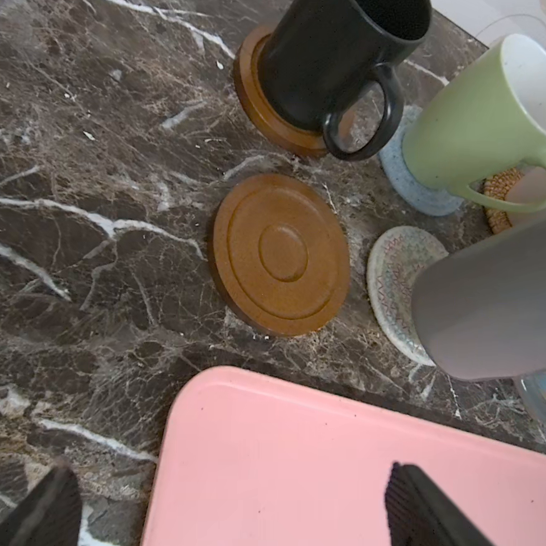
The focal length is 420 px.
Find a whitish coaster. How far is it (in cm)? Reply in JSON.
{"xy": [394, 275], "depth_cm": 33.4}
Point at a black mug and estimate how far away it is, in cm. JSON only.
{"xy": [340, 28], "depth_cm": 25.5}
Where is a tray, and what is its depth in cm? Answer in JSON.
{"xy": [353, 528], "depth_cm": 26.4}
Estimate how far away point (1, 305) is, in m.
0.219
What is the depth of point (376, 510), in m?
0.274
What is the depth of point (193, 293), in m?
0.265
